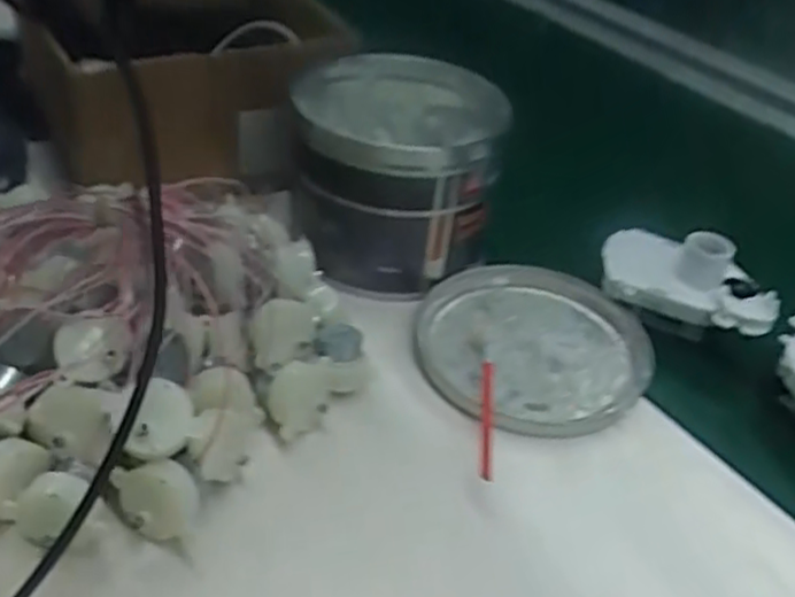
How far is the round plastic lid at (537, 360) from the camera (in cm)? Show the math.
Endpoints: (415, 351), (653, 351)
Real size ~ 13.6 cm
Size in pixels = 653 - 415 = 238 px
Focal length ~ 810 px
Distance = focal length * real size / size in pixels = 810 * 13.6 / 238 = 46.3 cm
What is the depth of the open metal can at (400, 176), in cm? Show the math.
Endpoints: (400, 54), (400, 298)
Real size ~ 15.5 cm
Size in pixels = 298 - 54 = 244 px
Distance = focal length * real size / size in pixels = 810 * 15.5 / 244 = 51.5 cm
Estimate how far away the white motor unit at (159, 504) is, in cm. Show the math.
Endpoints: (118, 499), (199, 499)
Real size ~ 3.3 cm
Size in pixels = 199 - 118 = 81 px
Distance = focal length * real size / size in pixels = 810 * 3.3 / 81 = 33.0 cm
